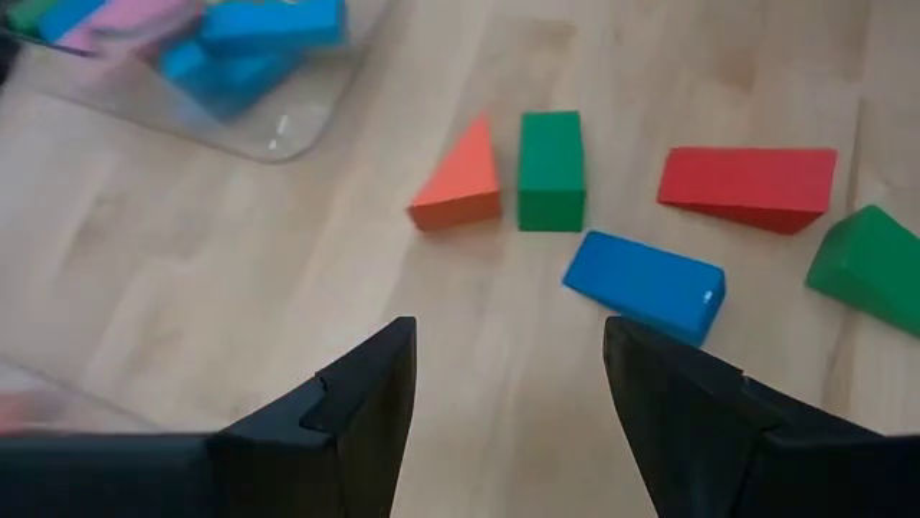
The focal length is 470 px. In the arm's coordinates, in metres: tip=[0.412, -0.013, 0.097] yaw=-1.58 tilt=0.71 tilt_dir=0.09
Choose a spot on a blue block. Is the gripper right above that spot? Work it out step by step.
Blue block: pixel (650, 282)
Where the gripper would land: (508, 387)
Gap right in the image ≈ 0.061 m
Gap up in the image ≈ 0.039 m
Image right, in the arm's axes = (cos(yaw), sin(yaw)) = (cos(-1.58), sin(-1.58)) = (-0.009, -1.000)
Image up, in the arm's axes = (-sin(yaw), cos(yaw)) = (1.000, -0.009)
Move = gap right · image right + gap up · image up = 0.061 · (-0.009, -1.000) + 0.039 · (1.000, -0.009) = (0.038, -0.061) m
Target = tip + move = (0.412, -0.013) + (0.038, -0.061) = (0.450, -0.074) m
Distance to move = √(0.038² + (-0.061)²) = 0.072 m
Lined up (within 0.02 m)? 0.072 ≥ 0.02, so no
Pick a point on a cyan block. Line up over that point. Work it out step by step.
Cyan block: pixel (62, 23)
Where the gripper would land: (508, 387)
Gap right in the image ≈ -0.241 m
Gap up in the image ≈ 0.197 m
Image right, in the arm's axes = (cos(yaw), sin(yaw)) = (cos(-1.58), sin(-1.58)) = (-0.009, -1.000)
Image up, in the arm's axes = (-sin(yaw), cos(yaw)) = (1.000, -0.009)
Move = gap right · image right + gap up · image up = -0.241 · (-0.009, -1.000) + 0.197 · (1.000, -0.009) = (0.199, 0.239) m
Target = tip + move = (0.412, -0.013) + (0.199, 0.239) = (0.611, 0.226) m
Distance to move = √(0.199² + 0.239²) = 0.311 m
Lined up already (within 0.02 m)? 0.311 ≥ 0.02, so no
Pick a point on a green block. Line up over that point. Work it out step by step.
Green block: pixel (551, 166)
Where the gripper would land: (508, 387)
Gap right in the image ≈ 0.023 m
Gap up in the image ≈ 0.094 m
Image right, in the arm's axes = (cos(yaw), sin(yaw)) = (cos(-1.58), sin(-1.58)) = (-0.009, -1.000)
Image up, in the arm's axes = (-sin(yaw), cos(yaw)) = (1.000, -0.009)
Move = gap right · image right + gap up · image up = 0.023 · (-0.009, -1.000) + 0.094 · (1.000, -0.009) = (0.094, -0.024) m
Target = tip + move = (0.412, -0.013) + (0.094, -0.024) = (0.506, -0.037) m
Distance to move = √(0.094² + (-0.024)²) = 0.097 m
Lined up already (within 0.02 m)? 0.097 ≥ 0.02, so no
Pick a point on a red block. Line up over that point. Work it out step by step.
Red block: pixel (762, 187)
Where the gripper would land: (508, 387)
Gap right in the image ≈ 0.110 m
Gap up in the image ≈ 0.077 m
Image right, in the arm's axes = (cos(yaw), sin(yaw)) = (cos(-1.58), sin(-1.58)) = (-0.009, -1.000)
Image up, in the arm's axes = (-sin(yaw), cos(yaw)) = (1.000, -0.009)
Move = gap right · image right + gap up · image up = 0.110 · (-0.009, -1.000) + 0.077 · (1.000, -0.009) = (0.076, -0.111) m
Target = tip + move = (0.412, -0.013) + (0.076, -0.111) = (0.488, -0.124) m
Distance to move = √(0.076² + (-0.111)²) = 0.135 m
Lined up already (within 0.02 m)? 0.135 ≥ 0.02, so no
